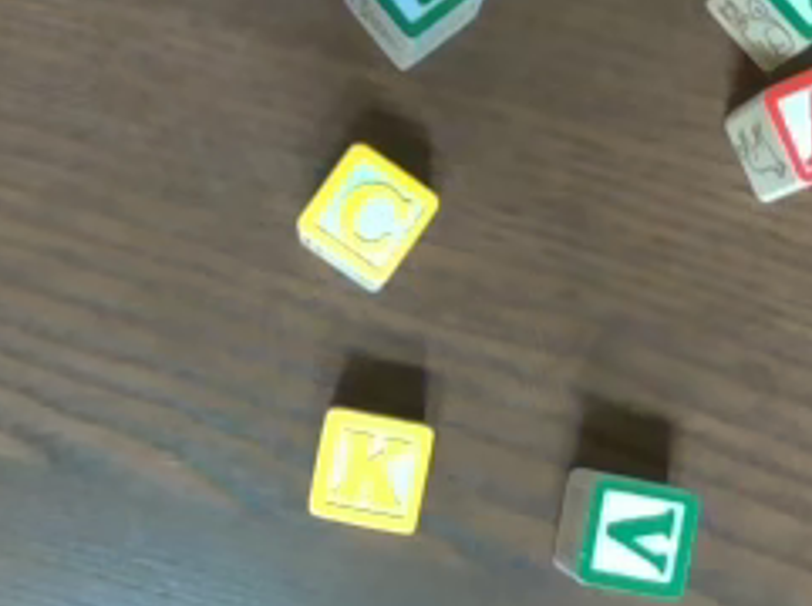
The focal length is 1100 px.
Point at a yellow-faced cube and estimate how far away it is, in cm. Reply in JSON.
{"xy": [375, 449], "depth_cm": 30.2}
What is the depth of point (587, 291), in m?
0.33
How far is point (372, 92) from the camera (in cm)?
33.5
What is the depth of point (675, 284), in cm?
33.4
